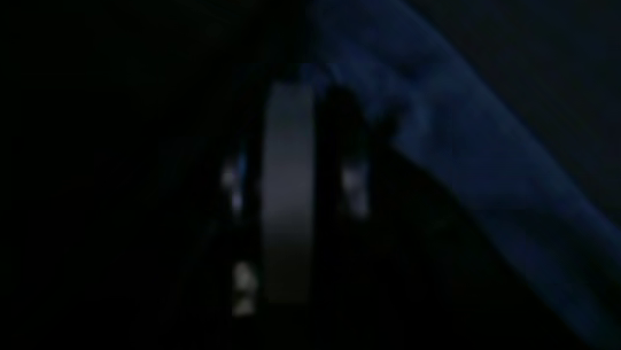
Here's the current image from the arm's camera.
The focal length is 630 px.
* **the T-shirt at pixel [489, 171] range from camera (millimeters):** 198
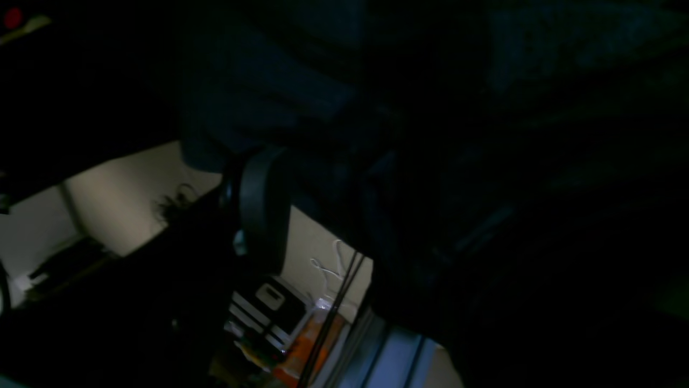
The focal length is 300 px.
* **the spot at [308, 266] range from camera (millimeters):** 1614
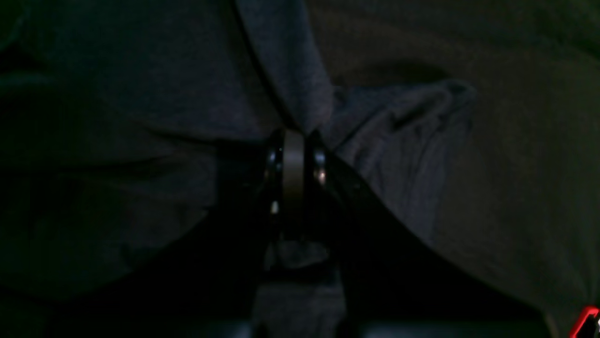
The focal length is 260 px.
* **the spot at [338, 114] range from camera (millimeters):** 140
